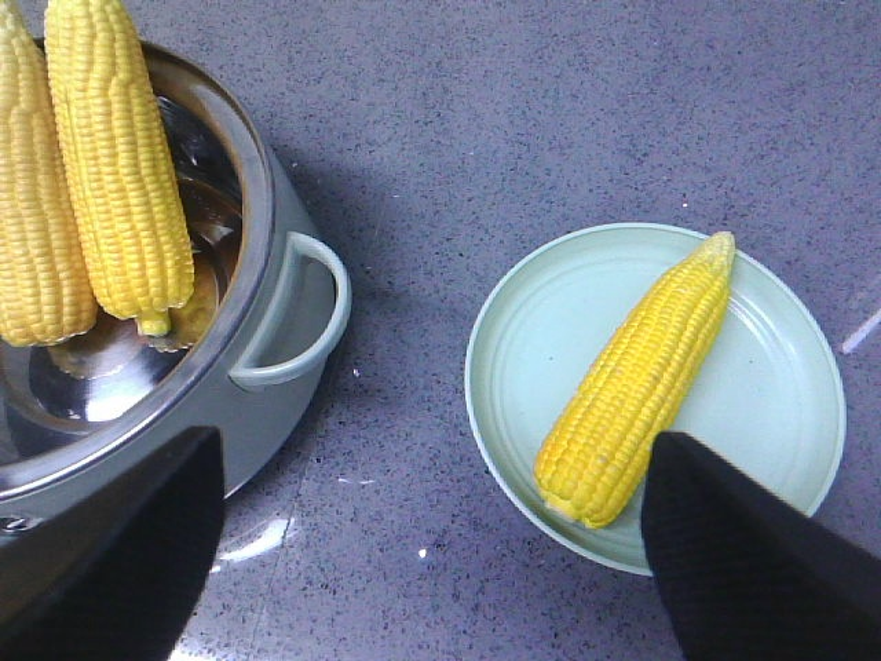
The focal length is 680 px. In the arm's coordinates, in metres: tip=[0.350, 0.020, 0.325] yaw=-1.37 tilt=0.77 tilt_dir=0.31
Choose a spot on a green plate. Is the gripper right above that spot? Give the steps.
Green plate: at (766, 400)
Where the gripper would land: (484, 560)
Error right in the picture: about 0.157 m
Error up in the picture: about 0.084 m
Picture right, in the arm's axes = (cos(yaw), sin(yaw)) = (cos(-1.37), sin(-1.37)) = (0.199, -0.980)
Picture up, in the arm's axes = (-sin(yaw), cos(yaw)) = (0.980, 0.199)
Move = error right * picture right + error up * picture up = 0.157 * (0.199, -0.980) + 0.084 * (0.980, 0.199) = (0.114, -0.137) m
New position = tip + move = (0.350, 0.020) + (0.114, -0.137) = (0.464, -0.117) m
Distance to move = sqrt(0.114^2 + (-0.137)^2) = 0.178 m
Lined up (within 0.02 m)? 0.178 >= 0.02, so no
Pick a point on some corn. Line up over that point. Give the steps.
Corn: at (592, 462)
Where the gripper would land: (484, 560)
Error right in the picture: about 0.053 m
Error up in the picture: about 0.042 m
Picture right, in the arm's axes = (cos(yaw), sin(yaw)) = (cos(-1.37), sin(-1.37)) = (0.199, -0.980)
Picture up, in the arm's axes = (-sin(yaw), cos(yaw)) = (0.980, 0.199)
Move = error right * picture right + error up * picture up = 0.053 * (0.199, -0.980) + 0.042 * (0.980, 0.199) = (0.052, -0.044) m
New position = tip + move = (0.350, 0.020) + (0.052, -0.044) = (0.402, -0.024) m
Distance to move = sqrt(0.052^2 + (-0.044)^2) = 0.068 m
Already lined up (within 0.02 m)? 0.068 >= 0.02, so no
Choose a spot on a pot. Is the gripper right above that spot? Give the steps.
Pot: at (92, 402)
Where the gripper would land: (484, 560)
Error right in the picture: about -0.215 m
Error up in the picture: about 0.080 m
Picture right, in the arm's axes = (cos(yaw), sin(yaw)) = (cos(-1.37), sin(-1.37)) = (0.199, -0.980)
Picture up, in the arm's axes = (-sin(yaw), cos(yaw)) = (0.980, 0.199)
Move = error right * picture right + error up * picture up = -0.215 * (0.199, -0.980) + 0.080 * (0.980, 0.199) = (0.036, 0.227) m
New position = tip + move = (0.350, 0.020) + (0.036, 0.227) = (0.386, 0.247) m
Distance to move = sqrt(0.036^2 + 0.227^2) = 0.230 m
Lined up (within 0.02 m)? 0.230 >= 0.02, so no
